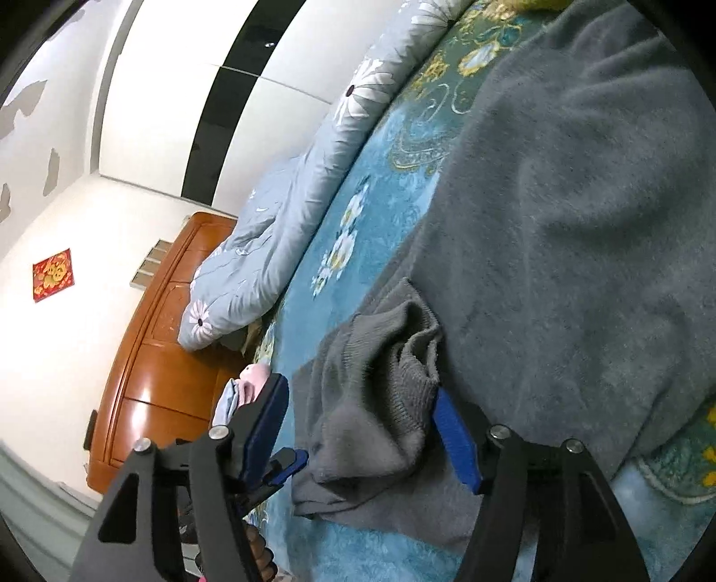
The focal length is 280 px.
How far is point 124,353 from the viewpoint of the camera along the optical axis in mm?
865

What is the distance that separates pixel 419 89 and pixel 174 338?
122.9 centimetres

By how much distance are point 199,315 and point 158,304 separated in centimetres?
39.0

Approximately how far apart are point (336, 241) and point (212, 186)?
71.23 inches

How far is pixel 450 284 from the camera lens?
0.14m

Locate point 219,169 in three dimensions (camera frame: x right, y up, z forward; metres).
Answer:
(-0.995, 1.005, 1.630)

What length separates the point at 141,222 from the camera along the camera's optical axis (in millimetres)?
1422

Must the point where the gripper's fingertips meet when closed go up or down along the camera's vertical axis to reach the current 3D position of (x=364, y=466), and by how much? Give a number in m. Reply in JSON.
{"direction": "down", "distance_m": 0.051}

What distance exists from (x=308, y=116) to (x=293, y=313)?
4.916 feet

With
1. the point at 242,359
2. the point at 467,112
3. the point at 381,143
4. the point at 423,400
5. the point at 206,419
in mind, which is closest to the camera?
the point at 423,400

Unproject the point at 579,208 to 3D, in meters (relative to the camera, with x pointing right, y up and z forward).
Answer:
(0.081, 0.036, 0.070)

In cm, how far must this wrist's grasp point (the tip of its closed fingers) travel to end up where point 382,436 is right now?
3.2

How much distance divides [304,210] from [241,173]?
145.0 centimetres

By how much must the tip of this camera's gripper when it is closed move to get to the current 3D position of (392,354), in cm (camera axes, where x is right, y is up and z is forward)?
(1.8, 1.1, 1.9)

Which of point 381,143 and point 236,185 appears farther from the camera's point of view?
point 236,185

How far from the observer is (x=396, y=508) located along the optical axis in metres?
0.14

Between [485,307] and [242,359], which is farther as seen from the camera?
[242,359]

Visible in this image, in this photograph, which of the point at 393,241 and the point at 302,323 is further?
the point at 302,323

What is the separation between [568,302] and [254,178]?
2053 millimetres

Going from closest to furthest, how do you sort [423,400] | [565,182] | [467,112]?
[565,182]
[423,400]
[467,112]

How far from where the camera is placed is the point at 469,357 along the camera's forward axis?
12.6 centimetres

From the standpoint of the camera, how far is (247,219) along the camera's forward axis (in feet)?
3.70

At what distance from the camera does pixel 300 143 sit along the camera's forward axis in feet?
5.15

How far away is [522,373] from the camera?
0.10 metres

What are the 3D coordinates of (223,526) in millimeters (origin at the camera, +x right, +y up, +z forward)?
(-29, -47, 40)

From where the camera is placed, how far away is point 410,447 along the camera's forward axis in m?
0.12

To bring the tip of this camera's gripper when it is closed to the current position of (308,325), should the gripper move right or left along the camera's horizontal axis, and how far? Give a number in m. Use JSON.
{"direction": "left", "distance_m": 0.090}
